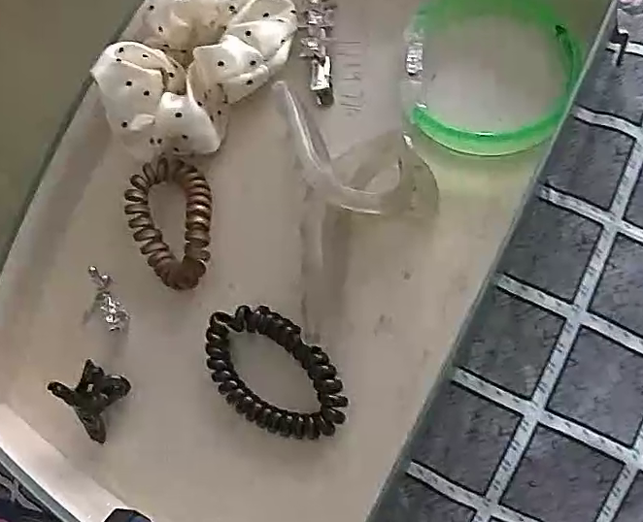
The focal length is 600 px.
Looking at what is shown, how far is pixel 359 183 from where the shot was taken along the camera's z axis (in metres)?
0.227

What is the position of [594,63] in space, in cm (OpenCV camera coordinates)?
(10.1, -7.9, 20.4)

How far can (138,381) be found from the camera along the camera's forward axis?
258 millimetres

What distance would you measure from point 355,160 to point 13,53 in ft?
1.443

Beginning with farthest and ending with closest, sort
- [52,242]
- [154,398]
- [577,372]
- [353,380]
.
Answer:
[52,242] → [154,398] → [353,380] → [577,372]

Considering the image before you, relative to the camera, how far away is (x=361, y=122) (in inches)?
9.81

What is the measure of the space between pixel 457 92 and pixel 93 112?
0.572 ft

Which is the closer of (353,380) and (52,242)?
(353,380)

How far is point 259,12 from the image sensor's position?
10.40 inches

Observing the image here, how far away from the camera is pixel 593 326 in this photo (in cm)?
20.4

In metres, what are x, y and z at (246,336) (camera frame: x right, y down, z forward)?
(-0.031, 0.030, 0.244)

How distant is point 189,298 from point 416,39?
0.145 metres

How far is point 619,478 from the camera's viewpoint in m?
0.189

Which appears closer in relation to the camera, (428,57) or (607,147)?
(607,147)

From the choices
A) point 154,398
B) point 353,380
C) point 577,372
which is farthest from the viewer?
point 154,398

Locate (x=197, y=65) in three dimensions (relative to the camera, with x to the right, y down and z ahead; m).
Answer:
(-0.055, -0.086, 0.249)

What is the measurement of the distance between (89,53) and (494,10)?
0.360m

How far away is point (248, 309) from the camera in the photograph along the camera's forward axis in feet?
0.787

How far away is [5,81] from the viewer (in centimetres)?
48.7

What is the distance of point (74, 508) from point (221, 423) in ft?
0.263

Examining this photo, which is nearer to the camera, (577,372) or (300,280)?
(577,372)

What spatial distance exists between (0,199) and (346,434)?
1.326ft

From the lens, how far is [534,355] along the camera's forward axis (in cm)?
20.9
